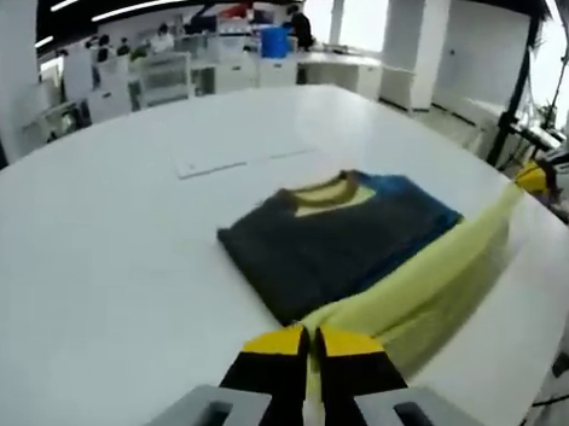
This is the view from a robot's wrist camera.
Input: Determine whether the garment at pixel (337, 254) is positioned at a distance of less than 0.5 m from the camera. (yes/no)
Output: Yes
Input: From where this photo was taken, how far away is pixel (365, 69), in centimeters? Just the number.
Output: 256.3
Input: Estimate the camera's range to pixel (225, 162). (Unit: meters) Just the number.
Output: 0.472
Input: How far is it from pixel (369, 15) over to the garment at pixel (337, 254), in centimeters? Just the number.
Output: 595.4
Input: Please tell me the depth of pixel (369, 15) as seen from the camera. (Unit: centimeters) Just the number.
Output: 405.9
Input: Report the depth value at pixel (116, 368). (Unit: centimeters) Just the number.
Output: 17.7
